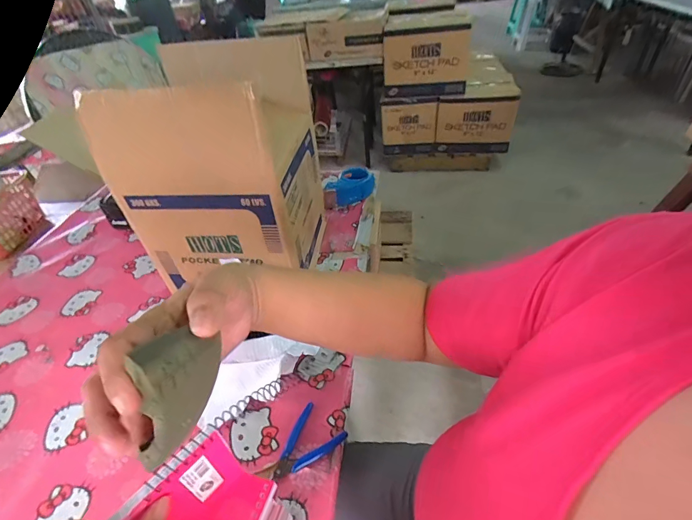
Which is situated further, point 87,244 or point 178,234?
point 87,244

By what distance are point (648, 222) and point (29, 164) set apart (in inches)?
86.65

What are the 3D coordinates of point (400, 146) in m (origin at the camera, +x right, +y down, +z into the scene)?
(0.343, -0.711, 2.272)

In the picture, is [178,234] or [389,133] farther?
[389,133]

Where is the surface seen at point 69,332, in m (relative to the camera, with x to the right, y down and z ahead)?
(-0.569, 0.150, 0.748)

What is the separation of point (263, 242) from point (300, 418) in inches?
11.77

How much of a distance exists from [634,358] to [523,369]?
0.228 ft

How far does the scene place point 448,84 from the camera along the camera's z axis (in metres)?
2.052

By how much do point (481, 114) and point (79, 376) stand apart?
219.2 centimetres

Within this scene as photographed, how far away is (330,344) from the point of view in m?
0.363

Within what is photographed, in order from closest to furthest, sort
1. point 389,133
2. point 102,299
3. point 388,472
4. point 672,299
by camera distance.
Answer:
point 672,299
point 388,472
point 102,299
point 389,133

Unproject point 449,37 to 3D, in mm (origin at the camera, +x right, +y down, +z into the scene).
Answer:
(538, -1153, 1887)

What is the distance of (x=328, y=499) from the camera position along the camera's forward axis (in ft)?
1.643

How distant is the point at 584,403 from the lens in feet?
0.641

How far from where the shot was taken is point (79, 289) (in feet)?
2.759

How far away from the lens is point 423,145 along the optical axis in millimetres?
2247

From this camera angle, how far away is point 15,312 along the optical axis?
0.795 metres

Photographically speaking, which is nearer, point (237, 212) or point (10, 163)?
point (237, 212)

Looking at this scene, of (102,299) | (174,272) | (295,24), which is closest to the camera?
(174,272)

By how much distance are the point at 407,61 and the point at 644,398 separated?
2.030m

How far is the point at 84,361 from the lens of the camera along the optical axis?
691 mm

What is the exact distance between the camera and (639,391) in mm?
177

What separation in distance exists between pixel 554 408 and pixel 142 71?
2.476m
